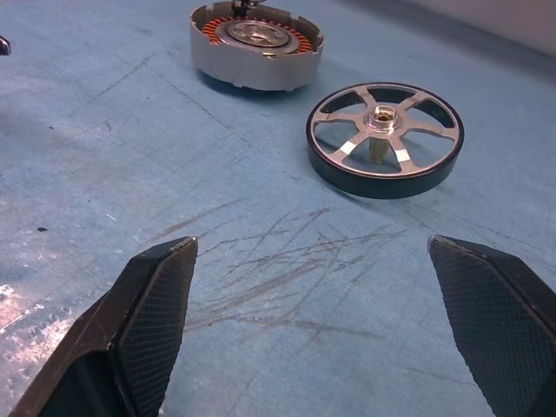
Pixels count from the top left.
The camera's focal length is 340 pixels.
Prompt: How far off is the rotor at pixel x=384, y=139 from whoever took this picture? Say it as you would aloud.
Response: Eighteen centimetres.

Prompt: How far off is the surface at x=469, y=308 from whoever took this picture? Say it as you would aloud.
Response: Eight centimetres.

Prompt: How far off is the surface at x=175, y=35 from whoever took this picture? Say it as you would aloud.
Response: Twenty-nine centimetres.

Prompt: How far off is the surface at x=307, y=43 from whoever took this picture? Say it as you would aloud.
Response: Twenty-six centimetres.

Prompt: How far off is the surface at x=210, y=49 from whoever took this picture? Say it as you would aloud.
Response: Twenty-two centimetres.

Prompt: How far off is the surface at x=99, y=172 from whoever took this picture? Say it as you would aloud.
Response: Seventeen centimetres.

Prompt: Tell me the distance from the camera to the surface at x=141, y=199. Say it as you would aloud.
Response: Sixteen centimetres.

